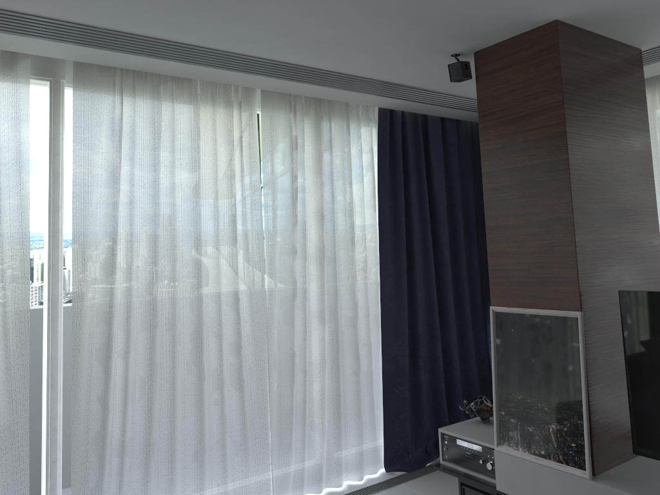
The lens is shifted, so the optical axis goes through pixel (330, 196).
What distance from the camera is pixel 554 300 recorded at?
2.63m

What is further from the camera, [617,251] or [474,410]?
[474,410]

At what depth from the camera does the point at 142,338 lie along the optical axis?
3072 mm

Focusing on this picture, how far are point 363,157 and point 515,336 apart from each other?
5.83 feet

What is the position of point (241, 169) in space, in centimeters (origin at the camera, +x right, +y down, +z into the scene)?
(-54, -16, 348)

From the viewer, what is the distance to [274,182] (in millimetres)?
3628

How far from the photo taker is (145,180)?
10.4ft

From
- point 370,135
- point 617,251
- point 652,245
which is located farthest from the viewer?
point 370,135

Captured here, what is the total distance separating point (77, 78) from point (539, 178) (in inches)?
95.1

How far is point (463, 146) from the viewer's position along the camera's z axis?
4.70 metres

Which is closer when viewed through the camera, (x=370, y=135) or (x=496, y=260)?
(x=496, y=260)

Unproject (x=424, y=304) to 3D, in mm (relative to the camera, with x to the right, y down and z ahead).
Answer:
(707, 807, 4262)

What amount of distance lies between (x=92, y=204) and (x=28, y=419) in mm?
1083

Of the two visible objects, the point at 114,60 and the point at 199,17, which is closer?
the point at 199,17

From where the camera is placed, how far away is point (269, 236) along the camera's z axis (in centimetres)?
357

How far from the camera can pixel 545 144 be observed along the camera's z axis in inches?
106

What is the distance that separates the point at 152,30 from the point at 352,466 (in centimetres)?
295

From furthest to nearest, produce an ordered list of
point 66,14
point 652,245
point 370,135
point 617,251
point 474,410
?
point 370,135, point 474,410, point 652,245, point 617,251, point 66,14

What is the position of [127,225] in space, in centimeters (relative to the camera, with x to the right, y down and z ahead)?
(-109, 15, 308)

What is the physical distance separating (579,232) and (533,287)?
0.35 m

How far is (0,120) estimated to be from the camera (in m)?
2.82

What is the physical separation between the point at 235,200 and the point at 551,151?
1785 millimetres

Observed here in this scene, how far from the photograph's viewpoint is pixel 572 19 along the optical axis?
2.67 m
